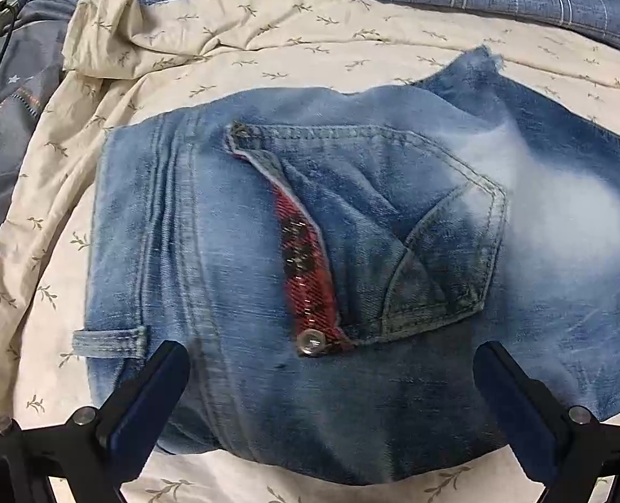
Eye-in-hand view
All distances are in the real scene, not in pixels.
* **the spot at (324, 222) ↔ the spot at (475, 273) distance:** 7 centimetres
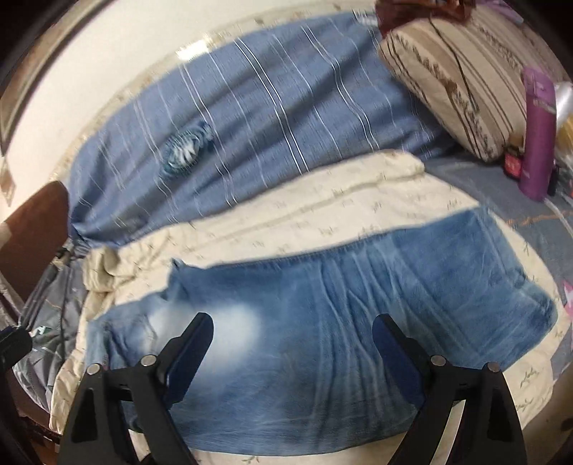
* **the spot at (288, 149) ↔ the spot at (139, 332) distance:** 41 centimetres
